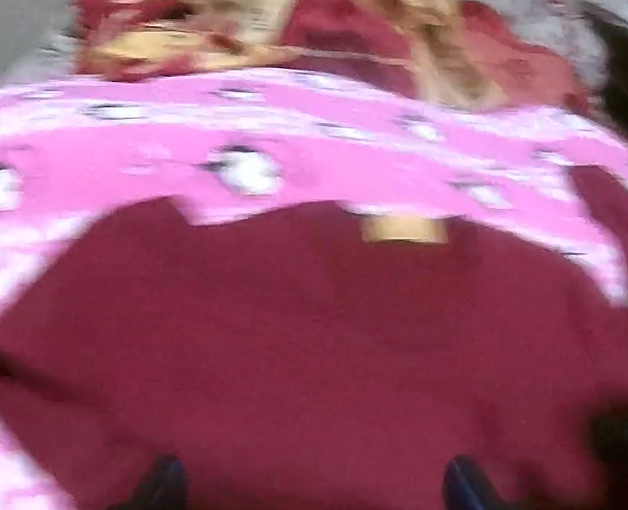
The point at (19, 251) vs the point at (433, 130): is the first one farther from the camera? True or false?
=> False
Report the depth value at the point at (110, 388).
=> 19.5 cm
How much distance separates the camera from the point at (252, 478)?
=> 18.1 cm
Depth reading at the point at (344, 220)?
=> 29.2 cm
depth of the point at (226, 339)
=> 23.6 cm
